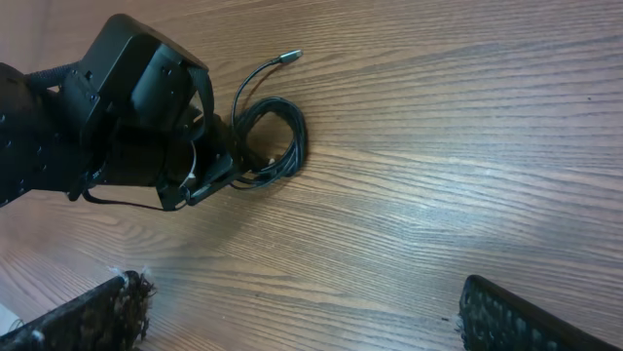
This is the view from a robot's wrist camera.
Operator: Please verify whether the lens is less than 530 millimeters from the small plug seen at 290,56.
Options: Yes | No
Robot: Yes
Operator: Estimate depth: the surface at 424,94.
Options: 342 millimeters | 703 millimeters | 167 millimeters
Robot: 342 millimeters
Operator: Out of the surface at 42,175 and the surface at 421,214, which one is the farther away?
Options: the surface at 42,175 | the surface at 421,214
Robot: the surface at 421,214
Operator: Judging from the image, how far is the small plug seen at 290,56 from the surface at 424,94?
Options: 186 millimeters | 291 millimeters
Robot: 186 millimeters
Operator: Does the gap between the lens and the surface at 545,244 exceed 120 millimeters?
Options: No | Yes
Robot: Yes
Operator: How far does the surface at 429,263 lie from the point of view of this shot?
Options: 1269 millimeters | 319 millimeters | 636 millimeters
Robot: 319 millimeters
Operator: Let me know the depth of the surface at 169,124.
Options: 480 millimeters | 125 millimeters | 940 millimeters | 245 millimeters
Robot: 245 millimeters
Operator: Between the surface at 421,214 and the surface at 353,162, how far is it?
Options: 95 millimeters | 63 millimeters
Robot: 95 millimeters
